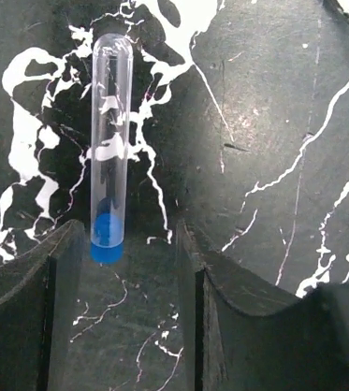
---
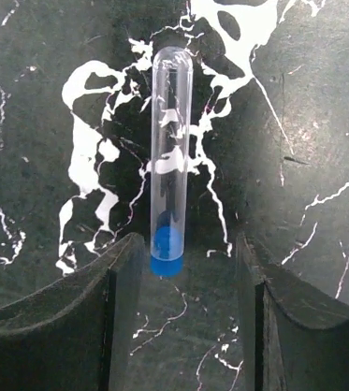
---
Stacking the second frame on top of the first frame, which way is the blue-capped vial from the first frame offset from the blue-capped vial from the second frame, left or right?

left

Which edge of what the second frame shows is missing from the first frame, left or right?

left

